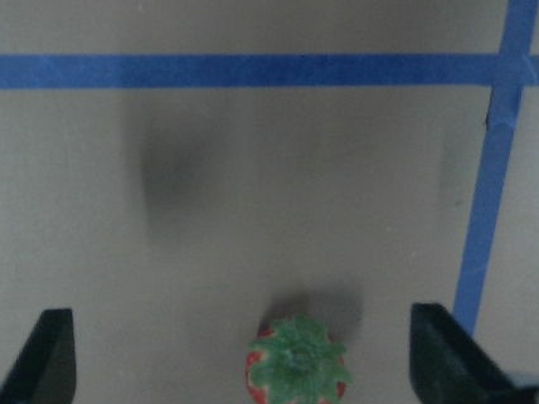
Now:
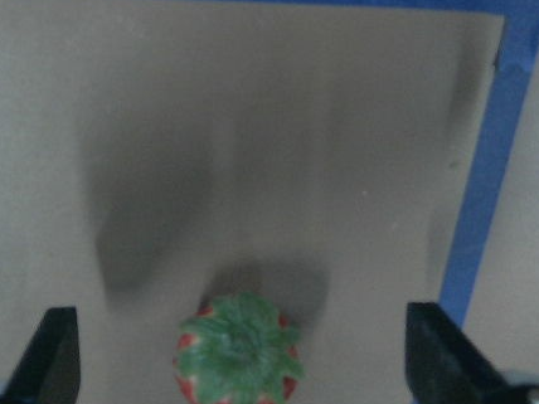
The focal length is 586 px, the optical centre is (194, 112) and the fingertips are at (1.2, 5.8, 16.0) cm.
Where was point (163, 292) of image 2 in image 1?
[230, 319]
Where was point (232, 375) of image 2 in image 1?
[297, 383]
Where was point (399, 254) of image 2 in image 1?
[419, 278]
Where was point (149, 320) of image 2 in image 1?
[218, 342]
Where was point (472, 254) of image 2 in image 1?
[478, 275]
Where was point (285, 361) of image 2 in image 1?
[336, 369]
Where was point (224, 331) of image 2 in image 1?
[286, 348]
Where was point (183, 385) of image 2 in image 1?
[255, 393]
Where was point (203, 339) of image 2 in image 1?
[270, 355]
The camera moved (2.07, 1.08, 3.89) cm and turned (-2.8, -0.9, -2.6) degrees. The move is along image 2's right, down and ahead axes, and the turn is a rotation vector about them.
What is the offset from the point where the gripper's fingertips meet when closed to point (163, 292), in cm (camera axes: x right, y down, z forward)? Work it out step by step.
Match in image 1: (230, 319)
Lens distortion: small
Corrected for the turn = (230, 319) rotated by (2.8, 0.9, 2.6) degrees = (230, 289)
Disparity in x = 230 - 163 = 67 px
Pixels from centre = 230 - 194 = 36 px
Depth = (focal length · move right - pixels from centre · move ahead) / disparity = (586 · 2.07 - 36 · 3.89) / 67 = (1213.02 - 140.04) / 67 = 1072.98 / 67 = 16.0 cm
Right of the camera = (x - centre x) · depth / focal length = (163 - 194) · 16.0 / 586 = -0.8 cm
Down from the camera = (y - centre y) · depth / focal length = (292 - 112) · 16.0 / 586 = 4.9 cm
Offset = (right, down, depth) - fingertips = (-0.8, 4.9, 16.0) - (1.2, 5.8, 16.0) = (-2.0, -0.9, 0.0) cm
Between the fingers? maybe
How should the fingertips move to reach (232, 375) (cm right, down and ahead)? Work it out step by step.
Match in image 1: (297, 383)
Lens distortion: small
Corrected for the turn = (297, 383) rotated by (2.8, 0.9, 2.6) degrees = (293, 354)
Disparity in x = 293 - 232 = 61 px
Pixels from centre = 293 - 194 = 99 px
Depth = (focal length · move right - pixels from centre · move ahead) / disparity = (586 · 2.07 - 99 · 3.89) / 61 = (1213.02 - 385.11) / 61 = 827.91 / 61 = 13.6 cm
Right of the camera = (x - centre x) · depth / focal length = (232 - 194) · 13.6 / 586 = 0.9 cm
Down from the camera = (y - centre y) · depth / focal length = (375 - 112) · 13.6 / 586 = 6.1 cm
Offset = (right, down, depth) - fingertips = (0.9, 6.1, 13.6) - (1.2, 5.8, 16.0) = (-0.3, 0.3, -2.4) cm
Between the fingers? maybe
